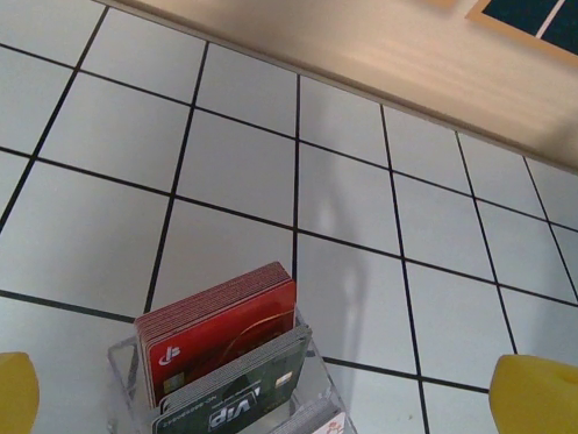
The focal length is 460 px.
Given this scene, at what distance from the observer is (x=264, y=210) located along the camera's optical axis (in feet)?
1.197

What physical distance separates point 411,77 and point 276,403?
0.405m

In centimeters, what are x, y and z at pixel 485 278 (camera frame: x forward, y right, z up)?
(42.6, 17.6, -5.5)

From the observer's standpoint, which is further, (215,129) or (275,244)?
(215,129)

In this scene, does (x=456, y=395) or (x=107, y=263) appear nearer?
(x=107, y=263)

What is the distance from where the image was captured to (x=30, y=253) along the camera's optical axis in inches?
10.65

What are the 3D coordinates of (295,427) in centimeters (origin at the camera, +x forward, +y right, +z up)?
(22.8, 0.3, -10.4)

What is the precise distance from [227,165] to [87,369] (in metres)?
0.188

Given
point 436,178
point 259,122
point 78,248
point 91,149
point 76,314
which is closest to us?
point 76,314

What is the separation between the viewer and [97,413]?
241 mm

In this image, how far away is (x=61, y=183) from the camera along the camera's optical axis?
0.304m

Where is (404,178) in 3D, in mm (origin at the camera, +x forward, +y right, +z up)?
(458, 112, 38)

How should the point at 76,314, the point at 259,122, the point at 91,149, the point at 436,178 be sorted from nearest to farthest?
the point at 76,314 → the point at 91,149 → the point at 259,122 → the point at 436,178

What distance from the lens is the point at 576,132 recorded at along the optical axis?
594mm

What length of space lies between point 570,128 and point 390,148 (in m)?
0.275

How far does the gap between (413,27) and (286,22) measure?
0.433 ft

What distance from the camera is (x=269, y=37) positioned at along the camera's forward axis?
490 millimetres

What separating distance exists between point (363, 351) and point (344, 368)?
0.021 meters

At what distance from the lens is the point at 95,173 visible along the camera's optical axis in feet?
1.048

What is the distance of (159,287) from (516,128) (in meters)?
0.496

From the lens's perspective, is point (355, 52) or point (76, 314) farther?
point (355, 52)

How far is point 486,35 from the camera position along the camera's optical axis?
1.612ft

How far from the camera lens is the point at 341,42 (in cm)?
49.5
